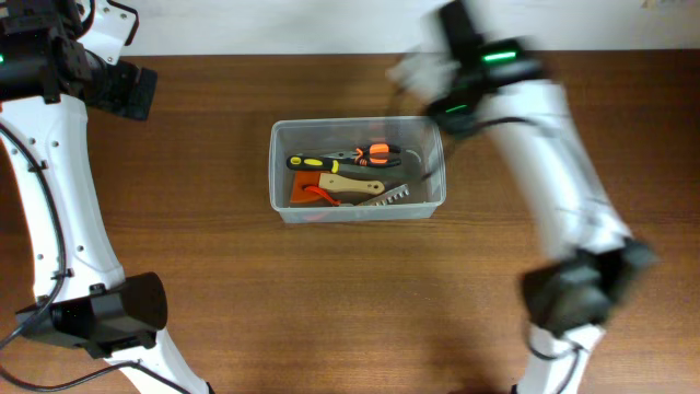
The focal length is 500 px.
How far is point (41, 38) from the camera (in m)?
0.43
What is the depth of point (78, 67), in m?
0.47
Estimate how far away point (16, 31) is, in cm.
47.4
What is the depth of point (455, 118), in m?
0.71
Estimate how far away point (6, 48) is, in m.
0.42
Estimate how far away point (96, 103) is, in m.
0.61
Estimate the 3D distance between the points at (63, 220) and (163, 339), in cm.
20.4
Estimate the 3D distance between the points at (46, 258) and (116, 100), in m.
0.25
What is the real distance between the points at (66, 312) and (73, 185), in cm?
14.1
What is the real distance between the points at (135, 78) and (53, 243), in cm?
26.2
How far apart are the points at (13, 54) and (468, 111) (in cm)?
50.5
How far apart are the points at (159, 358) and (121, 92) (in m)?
0.32
